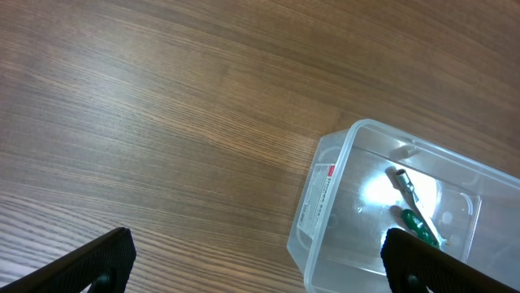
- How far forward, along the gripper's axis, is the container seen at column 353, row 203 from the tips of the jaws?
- Around 225 mm forward.
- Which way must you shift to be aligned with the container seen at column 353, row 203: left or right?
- Right, as far as I can tell.
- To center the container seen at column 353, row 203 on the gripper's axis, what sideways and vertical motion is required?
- It's 129 mm right and 160 mm down in the gripper's frame.
